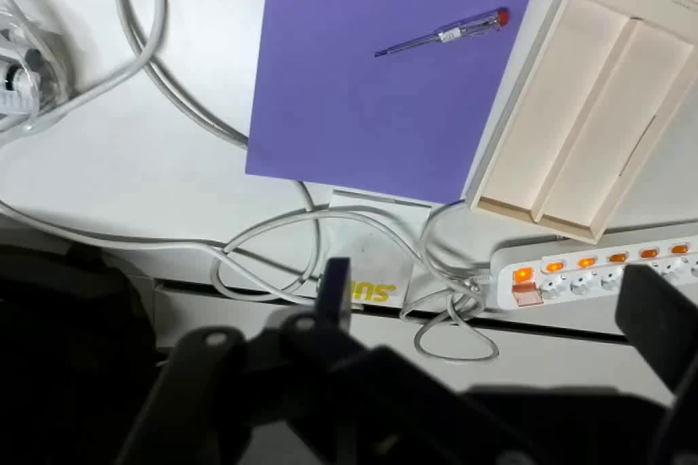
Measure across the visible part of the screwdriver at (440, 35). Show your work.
True span ~ 14.2 cm
Edge pixels: (374, 55), (508, 16)
Apparent span = sqrt((508 - 374)**2 + (55 - 16)**2) = 140 px
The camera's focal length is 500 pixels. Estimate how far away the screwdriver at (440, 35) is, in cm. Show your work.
Distance = focal length * true span / apparent span = 500 * 14.2 / 140 = 50.7 cm
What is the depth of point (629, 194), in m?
0.648
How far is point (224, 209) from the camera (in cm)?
59.5
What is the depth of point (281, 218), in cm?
60.7
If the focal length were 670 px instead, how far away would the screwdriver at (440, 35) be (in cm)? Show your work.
Distance = focal length * true span / apparent span = 670 * 14.2 / 140 = 68.0 cm
